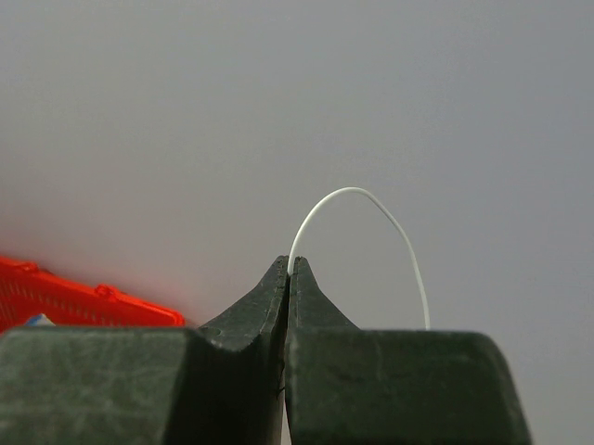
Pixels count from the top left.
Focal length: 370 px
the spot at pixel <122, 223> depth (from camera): 46.0cm
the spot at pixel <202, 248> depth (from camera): 42.5cm
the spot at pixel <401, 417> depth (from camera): 2.9cm
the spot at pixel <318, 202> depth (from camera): 33.7cm
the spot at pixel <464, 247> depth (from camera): 30.2cm
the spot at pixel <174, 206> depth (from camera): 41.0cm
